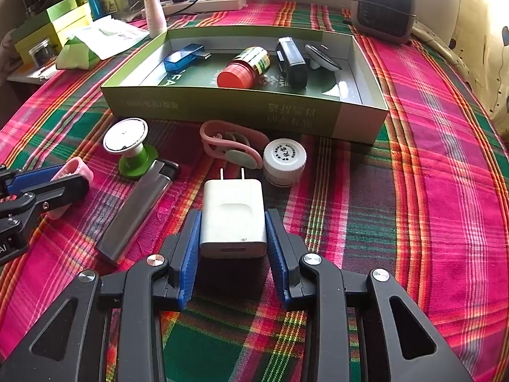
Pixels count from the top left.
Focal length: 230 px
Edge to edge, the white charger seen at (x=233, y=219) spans 3.1 cm.
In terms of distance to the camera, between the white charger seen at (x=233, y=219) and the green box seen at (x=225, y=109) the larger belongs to the green box.
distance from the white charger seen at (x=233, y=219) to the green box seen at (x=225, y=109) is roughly 9.0 cm
